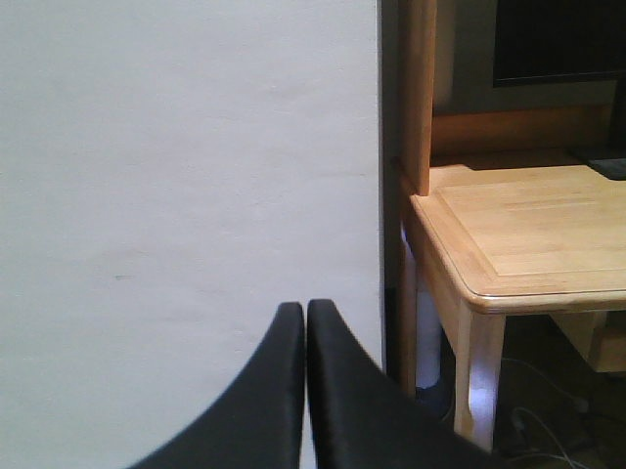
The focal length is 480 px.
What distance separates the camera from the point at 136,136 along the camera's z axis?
0.749 m

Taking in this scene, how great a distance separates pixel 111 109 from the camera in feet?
2.404

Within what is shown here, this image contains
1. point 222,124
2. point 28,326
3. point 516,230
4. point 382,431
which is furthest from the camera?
point 28,326

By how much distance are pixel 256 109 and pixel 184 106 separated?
11.6cm

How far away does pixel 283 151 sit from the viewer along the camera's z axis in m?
0.722

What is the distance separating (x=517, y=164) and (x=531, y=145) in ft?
0.384

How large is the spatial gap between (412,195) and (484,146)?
9.99 inches

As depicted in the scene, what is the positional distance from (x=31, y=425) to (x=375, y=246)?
772 mm

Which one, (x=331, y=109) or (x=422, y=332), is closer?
(x=331, y=109)

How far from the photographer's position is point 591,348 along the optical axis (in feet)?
2.057

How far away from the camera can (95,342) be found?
0.893 m

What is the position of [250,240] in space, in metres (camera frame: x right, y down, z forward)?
(-0.087, 0.045, 0.819)

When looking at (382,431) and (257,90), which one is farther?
(257,90)

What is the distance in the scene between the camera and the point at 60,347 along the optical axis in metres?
0.898

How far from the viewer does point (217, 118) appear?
2.277 feet

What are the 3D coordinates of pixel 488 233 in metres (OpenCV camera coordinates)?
(0.239, 0.024, 0.630)

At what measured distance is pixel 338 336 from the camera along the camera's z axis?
0.309 feet

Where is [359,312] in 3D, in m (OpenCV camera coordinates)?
(0.094, 0.163, 0.810)

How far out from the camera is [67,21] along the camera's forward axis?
0.683 meters

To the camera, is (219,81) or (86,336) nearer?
(219,81)

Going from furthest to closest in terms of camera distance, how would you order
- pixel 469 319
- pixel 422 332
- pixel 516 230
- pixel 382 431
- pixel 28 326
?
pixel 422 332
pixel 28 326
pixel 516 230
pixel 469 319
pixel 382 431

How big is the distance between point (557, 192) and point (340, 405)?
2.486 feet

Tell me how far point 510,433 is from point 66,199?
112.6 cm
